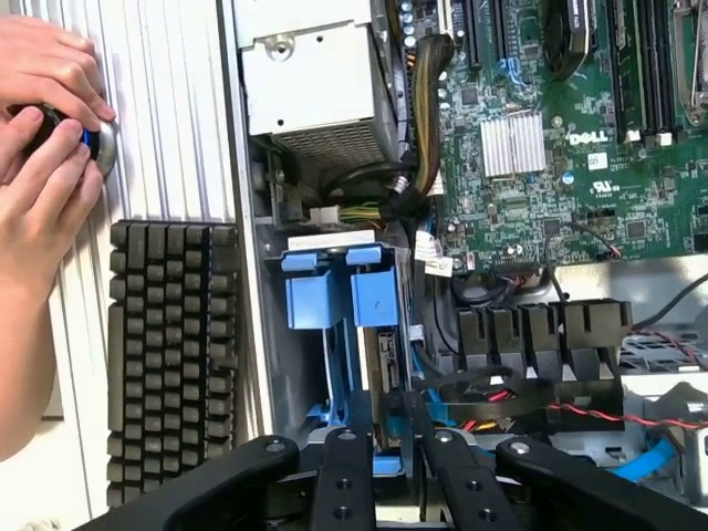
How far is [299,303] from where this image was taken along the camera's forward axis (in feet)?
0.734

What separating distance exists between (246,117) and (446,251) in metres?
0.190

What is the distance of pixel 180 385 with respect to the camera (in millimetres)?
382

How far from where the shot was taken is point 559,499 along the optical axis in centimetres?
8.8

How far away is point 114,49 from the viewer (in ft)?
1.359

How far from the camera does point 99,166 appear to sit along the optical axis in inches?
15.89

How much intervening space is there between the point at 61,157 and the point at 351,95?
283mm

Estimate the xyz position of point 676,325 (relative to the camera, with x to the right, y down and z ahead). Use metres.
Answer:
(0.244, 0.042, 0.325)

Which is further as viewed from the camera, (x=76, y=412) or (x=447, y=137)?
(x=76, y=412)

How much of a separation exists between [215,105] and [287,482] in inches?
14.97

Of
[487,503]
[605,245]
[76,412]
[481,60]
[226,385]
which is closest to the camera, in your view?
[487,503]

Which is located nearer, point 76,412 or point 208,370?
point 208,370

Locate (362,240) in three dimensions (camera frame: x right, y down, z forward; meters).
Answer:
(0.004, -0.015, 0.217)

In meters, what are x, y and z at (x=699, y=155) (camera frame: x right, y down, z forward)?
(0.250, -0.083, 0.310)

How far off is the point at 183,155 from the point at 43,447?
0.364m

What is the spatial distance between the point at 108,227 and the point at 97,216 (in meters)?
0.016

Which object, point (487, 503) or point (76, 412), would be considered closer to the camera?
point (487, 503)

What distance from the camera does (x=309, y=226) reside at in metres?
0.278

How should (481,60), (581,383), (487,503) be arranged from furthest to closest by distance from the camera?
(481,60) > (581,383) > (487,503)

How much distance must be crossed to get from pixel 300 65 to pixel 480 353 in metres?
0.193

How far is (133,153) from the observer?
415 millimetres

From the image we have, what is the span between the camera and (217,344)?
14.54 inches

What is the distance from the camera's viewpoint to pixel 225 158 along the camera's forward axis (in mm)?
400
